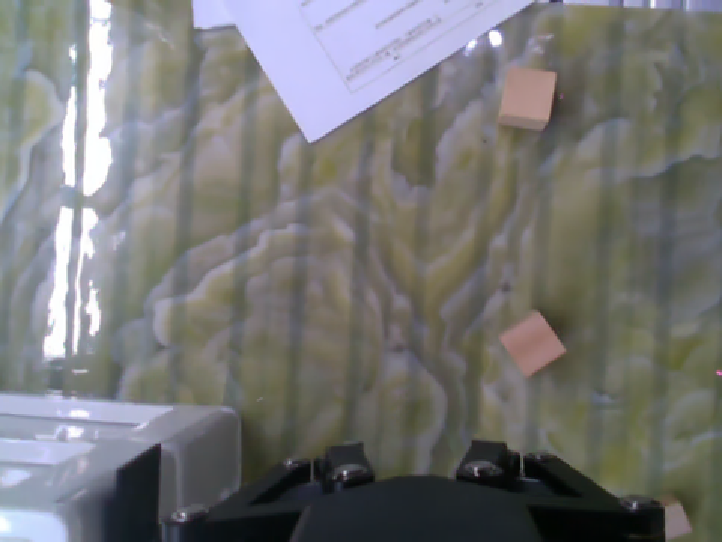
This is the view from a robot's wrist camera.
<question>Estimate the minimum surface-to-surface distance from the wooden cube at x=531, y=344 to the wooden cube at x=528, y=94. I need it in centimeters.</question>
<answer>11.3 centimetres.</answer>
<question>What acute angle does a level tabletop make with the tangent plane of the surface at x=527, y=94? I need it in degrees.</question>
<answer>5°.</answer>
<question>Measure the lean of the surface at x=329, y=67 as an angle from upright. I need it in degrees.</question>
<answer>88°.</answer>
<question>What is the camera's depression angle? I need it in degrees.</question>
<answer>82°.</answer>
